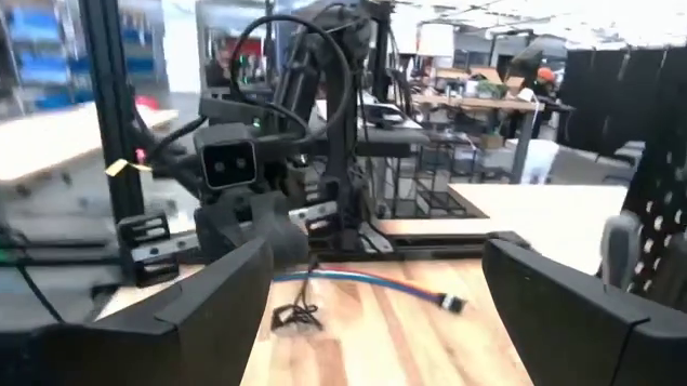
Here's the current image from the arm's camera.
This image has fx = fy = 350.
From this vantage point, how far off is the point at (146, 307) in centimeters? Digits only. 6.4
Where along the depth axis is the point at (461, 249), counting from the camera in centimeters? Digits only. 69.2
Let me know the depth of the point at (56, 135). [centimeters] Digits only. 188.1
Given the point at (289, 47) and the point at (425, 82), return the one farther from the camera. point at (425, 82)
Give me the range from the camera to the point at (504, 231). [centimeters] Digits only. 77.1
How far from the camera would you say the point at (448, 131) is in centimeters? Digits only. 281.3
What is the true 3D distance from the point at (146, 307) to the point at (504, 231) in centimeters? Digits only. 81.2
